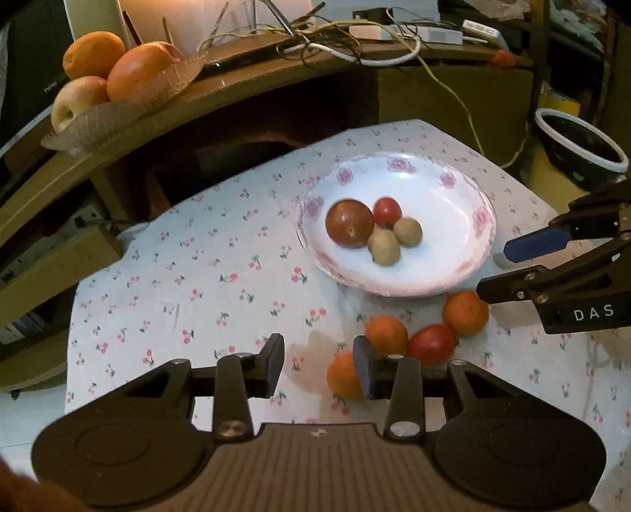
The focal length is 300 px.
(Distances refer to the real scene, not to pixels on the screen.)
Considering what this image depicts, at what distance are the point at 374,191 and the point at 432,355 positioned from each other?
0.185 metres

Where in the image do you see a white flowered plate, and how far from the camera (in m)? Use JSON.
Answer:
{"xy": [445, 220], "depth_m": 0.262}

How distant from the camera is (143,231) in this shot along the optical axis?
0.331 meters

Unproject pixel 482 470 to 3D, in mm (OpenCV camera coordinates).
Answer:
(31, 37, 40)

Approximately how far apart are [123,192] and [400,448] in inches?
16.20

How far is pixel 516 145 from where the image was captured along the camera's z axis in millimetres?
528

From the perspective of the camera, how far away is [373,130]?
385mm

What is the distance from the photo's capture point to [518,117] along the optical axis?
47.8 centimetres

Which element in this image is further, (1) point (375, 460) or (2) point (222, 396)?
(2) point (222, 396)

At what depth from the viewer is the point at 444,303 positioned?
221mm

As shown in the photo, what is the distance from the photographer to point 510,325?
0.646 feet

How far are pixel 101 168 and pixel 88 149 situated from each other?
0.100 ft

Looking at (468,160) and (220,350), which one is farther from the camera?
(468,160)

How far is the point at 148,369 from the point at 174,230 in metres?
0.174

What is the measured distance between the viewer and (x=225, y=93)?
0.276 meters

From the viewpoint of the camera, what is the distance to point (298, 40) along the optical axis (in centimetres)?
37.7

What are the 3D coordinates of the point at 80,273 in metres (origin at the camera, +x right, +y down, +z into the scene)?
(-0.311, 0.000, 0.292)

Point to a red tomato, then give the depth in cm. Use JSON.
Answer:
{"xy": [430, 344], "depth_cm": 18.0}

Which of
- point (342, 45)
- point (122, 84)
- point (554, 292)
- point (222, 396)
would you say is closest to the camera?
point (222, 396)
